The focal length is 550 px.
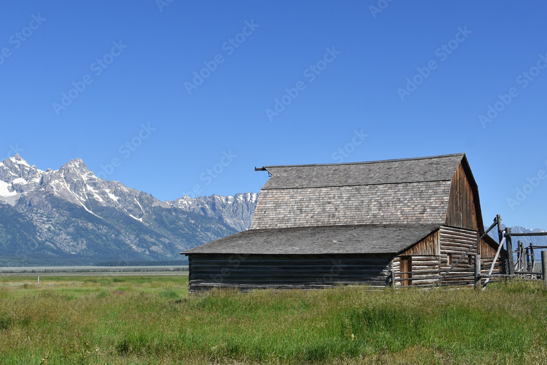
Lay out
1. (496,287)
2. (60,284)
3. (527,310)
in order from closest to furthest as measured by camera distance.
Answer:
(527,310)
(496,287)
(60,284)

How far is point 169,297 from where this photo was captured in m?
27.8

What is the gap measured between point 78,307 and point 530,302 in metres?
12.6

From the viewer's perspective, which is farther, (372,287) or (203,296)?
(372,287)

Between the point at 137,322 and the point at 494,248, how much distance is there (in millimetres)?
30149

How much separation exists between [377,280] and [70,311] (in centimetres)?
1491

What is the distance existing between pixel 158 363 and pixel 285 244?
19.9 m

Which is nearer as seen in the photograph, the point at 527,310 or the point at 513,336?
the point at 513,336

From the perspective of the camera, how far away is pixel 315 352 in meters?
9.71

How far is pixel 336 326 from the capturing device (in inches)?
462

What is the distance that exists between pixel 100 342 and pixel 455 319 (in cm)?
752

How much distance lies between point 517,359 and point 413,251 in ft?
61.9

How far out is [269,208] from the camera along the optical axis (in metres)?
35.4

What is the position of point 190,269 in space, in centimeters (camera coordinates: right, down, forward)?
(-461, 483, 3000)

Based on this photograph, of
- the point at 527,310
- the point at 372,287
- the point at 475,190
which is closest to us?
the point at 527,310

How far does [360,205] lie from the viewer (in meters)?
33.0

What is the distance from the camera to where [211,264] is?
29.1 meters

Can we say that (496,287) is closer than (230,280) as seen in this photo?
Yes

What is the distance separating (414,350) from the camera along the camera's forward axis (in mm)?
9625

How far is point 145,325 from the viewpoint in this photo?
1234 centimetres

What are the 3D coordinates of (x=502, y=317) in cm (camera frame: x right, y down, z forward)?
(492, 290, 1186)

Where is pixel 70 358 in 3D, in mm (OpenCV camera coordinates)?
(-3251, 2831, 8646)

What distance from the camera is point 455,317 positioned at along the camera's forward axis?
39.5 ft
